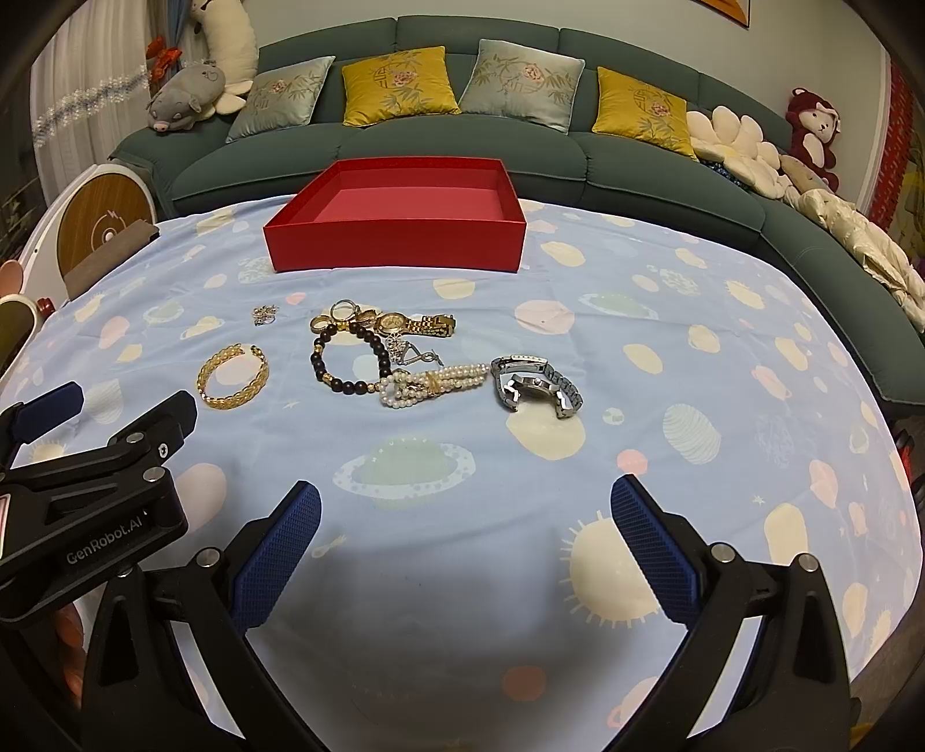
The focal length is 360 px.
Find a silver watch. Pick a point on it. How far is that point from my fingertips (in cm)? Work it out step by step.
Where the fingertips would meet: pixel (465, 473), depth ≈ 12.9 cm
Silver watch: pixel (554, 387), depth ≈ 20.5 cm
Forward = object depth − fingertip depth = 20.5 − 12.9 = 7.6 cm
Right of the fingertips ≈ 5.2 cm
Down from the fingertips ≈ -2.9 cm
Straight-line distance = √(forward² + right² + down²) = √(7.6² + 5.2² + (-2.9)²) = 9.7 cm
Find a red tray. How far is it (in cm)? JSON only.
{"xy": [351, 210], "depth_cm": 39.8}
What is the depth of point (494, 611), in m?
0.131
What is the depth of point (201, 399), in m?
0.199
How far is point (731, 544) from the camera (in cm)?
14.4
